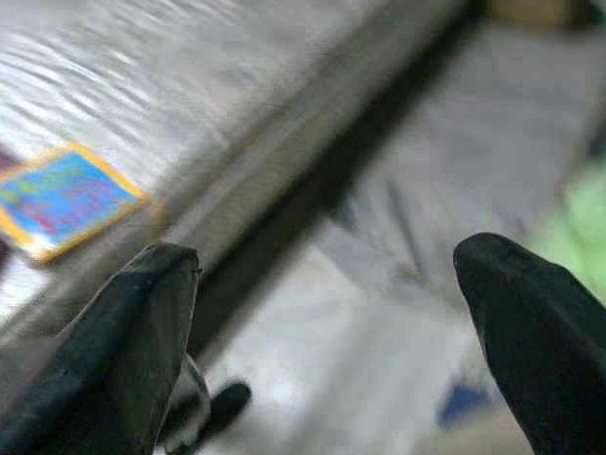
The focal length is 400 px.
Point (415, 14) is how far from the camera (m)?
Approximately 0.837 metres
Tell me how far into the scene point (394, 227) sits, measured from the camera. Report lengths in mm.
Approximately 881 millimetres
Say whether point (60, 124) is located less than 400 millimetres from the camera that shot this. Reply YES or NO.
NO
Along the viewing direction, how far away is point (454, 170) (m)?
Approximately 0.936 metres
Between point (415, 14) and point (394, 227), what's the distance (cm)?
Approximately 46.0 centimetres
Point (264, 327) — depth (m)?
Approximately 0.810 metres
